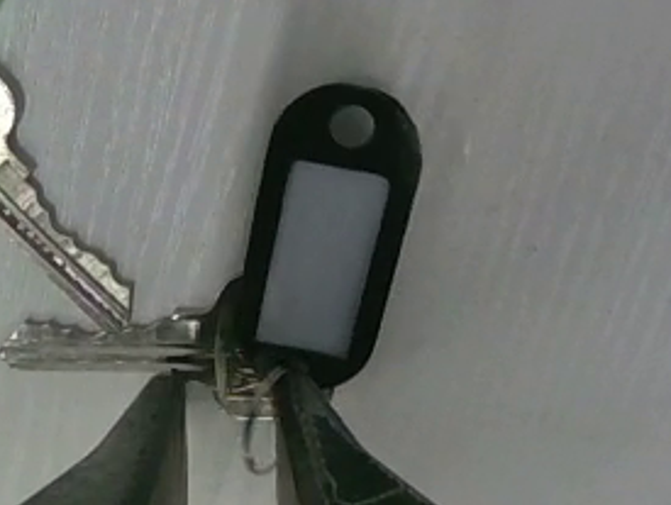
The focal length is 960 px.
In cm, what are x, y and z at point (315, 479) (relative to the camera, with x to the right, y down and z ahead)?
(-0.2, 2.3, 9.8)

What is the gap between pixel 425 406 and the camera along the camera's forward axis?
158mm

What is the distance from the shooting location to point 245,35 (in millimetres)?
133

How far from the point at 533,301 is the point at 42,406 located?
0.080m

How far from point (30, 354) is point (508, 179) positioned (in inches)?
3.10

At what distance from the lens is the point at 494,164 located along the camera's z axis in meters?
0.144

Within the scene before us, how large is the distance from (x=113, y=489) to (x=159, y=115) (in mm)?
61

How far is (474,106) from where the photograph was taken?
0.141 metres

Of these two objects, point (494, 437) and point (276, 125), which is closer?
point (276, 125)

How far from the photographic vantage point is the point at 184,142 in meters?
0.138

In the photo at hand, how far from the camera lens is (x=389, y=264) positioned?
5.68 inches

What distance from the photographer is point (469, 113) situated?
141mm

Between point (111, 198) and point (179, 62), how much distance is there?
0.074 ft

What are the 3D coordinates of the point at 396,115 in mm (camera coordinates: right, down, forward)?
(8, -19, 138)

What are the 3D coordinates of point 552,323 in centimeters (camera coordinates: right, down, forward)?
(3.4, 1.1, 15.5)

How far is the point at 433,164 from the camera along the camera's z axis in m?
0.143

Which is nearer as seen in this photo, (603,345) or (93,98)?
(93,98)

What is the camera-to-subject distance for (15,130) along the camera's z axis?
0.440 feet

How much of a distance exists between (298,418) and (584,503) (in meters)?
0.071

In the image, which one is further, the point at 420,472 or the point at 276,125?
the point at 420,472
